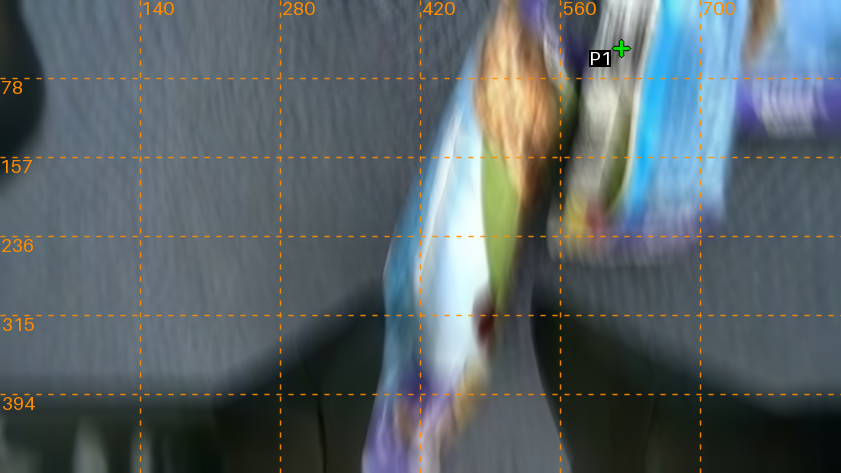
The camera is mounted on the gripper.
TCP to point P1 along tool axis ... 0.9 centimetres
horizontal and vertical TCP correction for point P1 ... right 3.5 centimetres and up 6.4 centimetres
